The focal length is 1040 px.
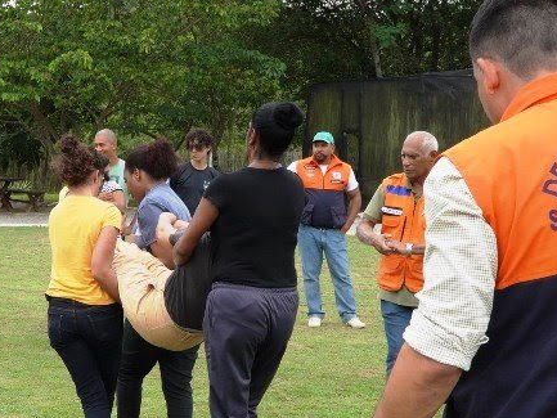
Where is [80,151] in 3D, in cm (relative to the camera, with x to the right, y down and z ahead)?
(-97, -29, 505)

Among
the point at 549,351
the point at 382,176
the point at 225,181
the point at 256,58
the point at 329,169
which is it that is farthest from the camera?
the point at 256,58

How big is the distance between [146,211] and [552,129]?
334 cm

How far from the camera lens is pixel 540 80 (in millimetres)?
2229

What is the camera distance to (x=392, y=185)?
669 cm

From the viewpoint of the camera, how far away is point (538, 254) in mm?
2056

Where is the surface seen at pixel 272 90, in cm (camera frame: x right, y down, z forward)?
(-21, -347, 3091)

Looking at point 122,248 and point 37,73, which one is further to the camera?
point 37,73

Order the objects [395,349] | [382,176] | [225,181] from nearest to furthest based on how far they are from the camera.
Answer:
[225,181] → [395,349] → [382,176]

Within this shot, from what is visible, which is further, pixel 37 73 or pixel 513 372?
pixel 37 73

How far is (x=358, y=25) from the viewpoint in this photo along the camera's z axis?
3318 cm

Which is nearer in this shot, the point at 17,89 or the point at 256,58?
the point at 17,89

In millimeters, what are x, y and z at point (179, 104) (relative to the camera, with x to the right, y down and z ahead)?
(-2950, -3101, 30996)

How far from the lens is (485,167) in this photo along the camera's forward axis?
81.6 inches

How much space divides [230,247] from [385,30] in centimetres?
2659

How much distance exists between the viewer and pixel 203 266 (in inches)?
182

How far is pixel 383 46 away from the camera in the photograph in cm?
3100

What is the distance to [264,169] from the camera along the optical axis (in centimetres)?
454

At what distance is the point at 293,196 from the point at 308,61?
29137mm

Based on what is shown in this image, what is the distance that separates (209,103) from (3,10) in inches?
351

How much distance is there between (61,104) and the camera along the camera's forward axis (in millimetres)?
25665

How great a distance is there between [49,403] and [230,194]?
3170mm

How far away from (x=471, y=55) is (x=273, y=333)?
235 centimetres
